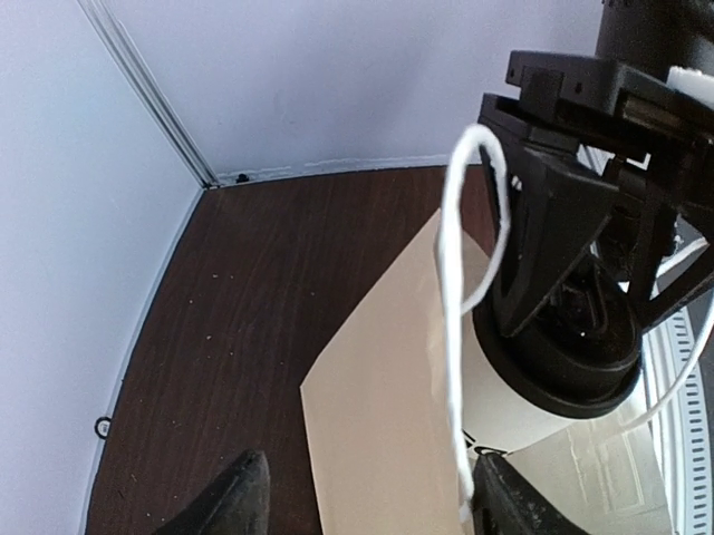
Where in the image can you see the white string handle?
[452, 369]

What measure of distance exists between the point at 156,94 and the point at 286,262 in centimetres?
43.2

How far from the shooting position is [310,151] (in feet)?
2.27

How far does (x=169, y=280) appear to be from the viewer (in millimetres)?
611

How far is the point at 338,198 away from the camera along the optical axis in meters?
0.61

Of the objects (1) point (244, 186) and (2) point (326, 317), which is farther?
(1) point (244, 186)

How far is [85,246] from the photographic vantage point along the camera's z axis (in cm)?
49.0

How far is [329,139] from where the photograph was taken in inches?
26.13

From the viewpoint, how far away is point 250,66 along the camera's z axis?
1.781 ft

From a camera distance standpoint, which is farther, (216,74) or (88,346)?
(216,74)

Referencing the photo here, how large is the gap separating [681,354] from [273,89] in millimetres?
727

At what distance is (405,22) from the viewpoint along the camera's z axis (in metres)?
0.46

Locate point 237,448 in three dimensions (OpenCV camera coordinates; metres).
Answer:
(-0.163, 0.214, 0.419)

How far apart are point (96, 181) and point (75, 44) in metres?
0.25

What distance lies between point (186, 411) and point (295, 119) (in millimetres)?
519

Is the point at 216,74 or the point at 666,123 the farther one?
the point at 216,74

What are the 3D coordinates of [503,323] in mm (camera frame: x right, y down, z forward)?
(51, 17, 133)

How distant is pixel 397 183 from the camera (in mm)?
600
